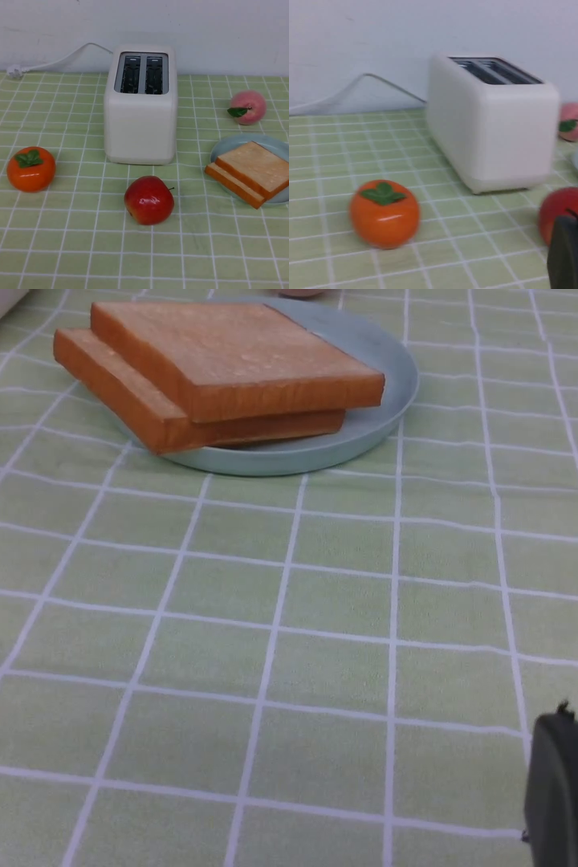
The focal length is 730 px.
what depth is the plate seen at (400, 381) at 43.6 centimeters.
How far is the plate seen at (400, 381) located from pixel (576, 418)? 10.5 centimeters.
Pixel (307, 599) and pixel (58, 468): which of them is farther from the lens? Pixel (58, 468).
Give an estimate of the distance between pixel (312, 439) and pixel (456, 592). 12.7 centimeters.
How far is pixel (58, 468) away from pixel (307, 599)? 15.5 centimeters.
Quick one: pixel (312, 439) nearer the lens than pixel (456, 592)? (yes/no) No.
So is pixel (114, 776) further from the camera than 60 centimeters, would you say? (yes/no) No.
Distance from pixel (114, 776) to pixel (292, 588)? 11.2 centimeters.
